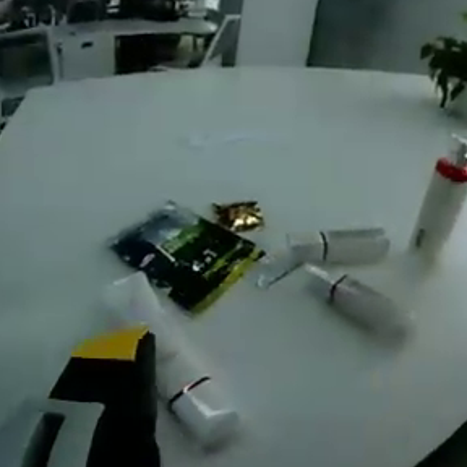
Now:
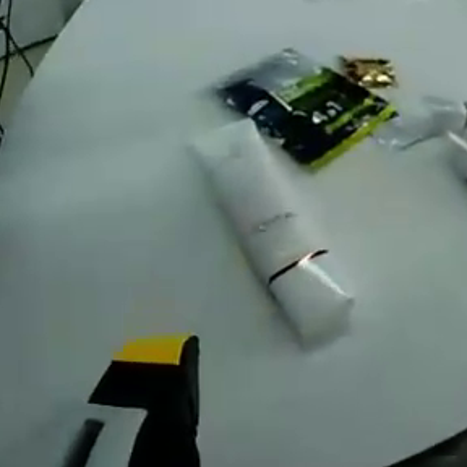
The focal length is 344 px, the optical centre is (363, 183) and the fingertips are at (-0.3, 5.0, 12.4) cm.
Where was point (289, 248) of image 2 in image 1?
[181, 378]
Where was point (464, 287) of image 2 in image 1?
[336, 394]
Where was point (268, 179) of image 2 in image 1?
[160, 324]
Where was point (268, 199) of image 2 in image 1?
[162, 340]
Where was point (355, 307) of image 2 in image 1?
[241, 420]
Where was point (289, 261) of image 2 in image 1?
[179, 389]
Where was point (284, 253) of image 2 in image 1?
[178, 382]
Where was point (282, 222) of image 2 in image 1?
[174, 359]
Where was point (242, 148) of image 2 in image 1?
[137, 298]
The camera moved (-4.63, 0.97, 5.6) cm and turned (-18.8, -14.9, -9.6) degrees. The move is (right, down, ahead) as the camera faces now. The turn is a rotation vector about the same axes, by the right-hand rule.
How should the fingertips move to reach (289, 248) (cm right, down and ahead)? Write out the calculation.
In image 1: (181, 378)
Lens distortion: too large to triangulate
Depth ≈ 19.9 cm
Right of the camera ≈ -4.4 cm
Down from the camera ≈ 3.9 cm
Offset = (right, down, depth) - fingertips = (-4.4, 3.9, 19.9) - (-0.3, 5.0, 12.4) = (-4.1, -1.1, 7.5) cm
Is that point where the fingertips would close? no
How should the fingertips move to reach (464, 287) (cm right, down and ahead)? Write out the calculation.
In image 1: (336, 394)
Lens distortion: too large to triangulate
Depth ≈ 23.2 cm
Right of the camera ≈ 7.3 cm
Down from the camera ≈ 7.5 cm
Offset = (right, down, depth) - fingertips = (7.3, 7.5, 23.2) - (-0.3, 5.0, 12.4) = (7.6, 2.5, 10.8) cm
Is that point where the fingertips would close? no
